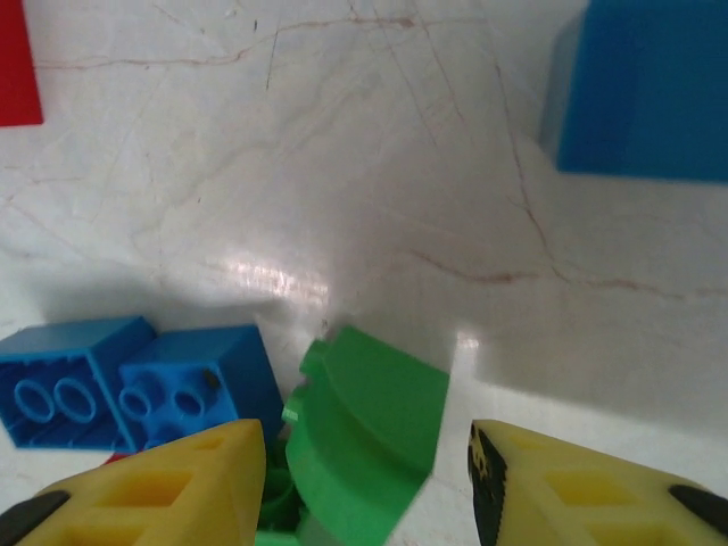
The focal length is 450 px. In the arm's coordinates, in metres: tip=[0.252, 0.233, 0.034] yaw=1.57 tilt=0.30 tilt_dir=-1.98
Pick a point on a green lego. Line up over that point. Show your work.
Green lego: at (365, 415)
Where the gripper would land: (365, 443)
Gap right in the image ~ 0.001 m
Gap up in the image ~ 0.009 m
Image right, in the arm's axes = (cos(yaw), sin(yaw)) = (cos(1.57), sin(1.57)) = (0.001, 1.000)
Image up, in the arm's axes = (-sin(yaw), cos(yaw)) = (-1.000, 0.001)
Move = gap right * image right + gap up * image up = 0.001 * (0.001, 1.000) + 0.009 * (-1.000, 0.001) = (-0.009, 0.001) m
Target = tip + move = (0.252, 0.233) + (-0.009, 0.001) = (0.243, 0.234) m
Distance to move = sqrt((-0.009)**2 + 0.001**2) = 0.009 m
Already lined up (within 0.02 m)? 0.009 < 0.02, so yes
